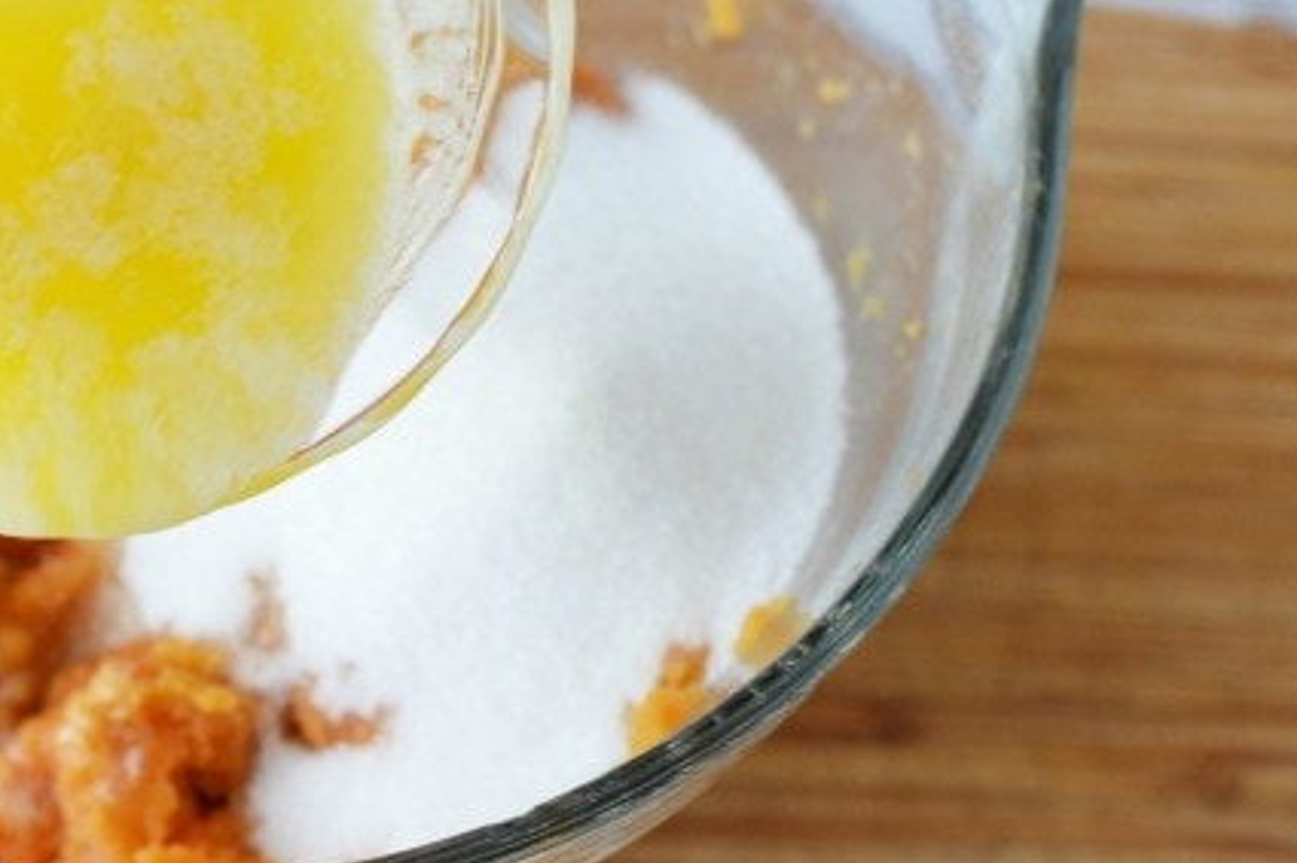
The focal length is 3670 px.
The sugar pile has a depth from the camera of 18 in.
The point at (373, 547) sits 18 in from the camera.
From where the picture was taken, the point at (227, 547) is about 18 in away.
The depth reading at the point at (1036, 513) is 20 in.
